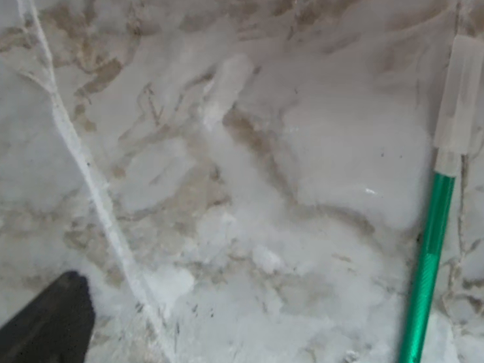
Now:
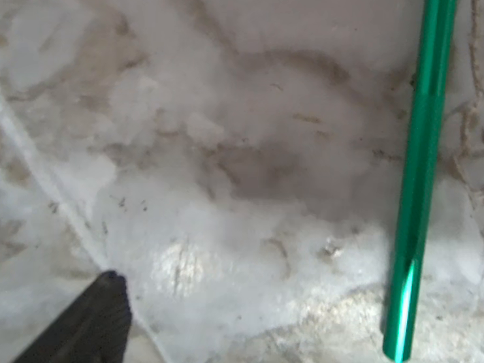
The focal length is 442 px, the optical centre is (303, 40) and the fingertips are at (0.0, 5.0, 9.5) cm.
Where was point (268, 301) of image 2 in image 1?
out of view
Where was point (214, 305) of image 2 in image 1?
out of view
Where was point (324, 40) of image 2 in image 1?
[360, 202]
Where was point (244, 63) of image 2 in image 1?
[301, 211]
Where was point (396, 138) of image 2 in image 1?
[404, 279]
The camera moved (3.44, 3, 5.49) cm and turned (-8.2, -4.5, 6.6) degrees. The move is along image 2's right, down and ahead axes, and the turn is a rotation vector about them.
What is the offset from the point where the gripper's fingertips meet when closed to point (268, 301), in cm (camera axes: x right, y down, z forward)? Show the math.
Same point in image 1: out of view, so can't triangulate
Depth ≈ 12.4 cm
Right of the camera ≈ -1.0 cm
Down from the camera ≈ 6.8 cm
From the fingertips = (right, down, depth) − fingertips = (-1.0, 6.8, 12.4) − (0.0, 5.0, 9.5) = (-1.0, 1.8, 2.9) cm
Is that point where the fingertips would close? no
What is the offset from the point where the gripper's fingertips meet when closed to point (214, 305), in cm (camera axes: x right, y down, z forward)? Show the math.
Same point in image 1: out of view, so can't triangulate
Depth ≈ 12.6 cm
Right of the camera ≈ -2.5 cm
Down from the camera ≈ 7.1 cm
From the fingertips = (right, down, depth) − fingertips = (-2.5, 7.1, 12.6) − (0.0, 5.0, 9.5) = (-2.5, 2.1, 3.1) cm
Is that point where the fingertips would close? no
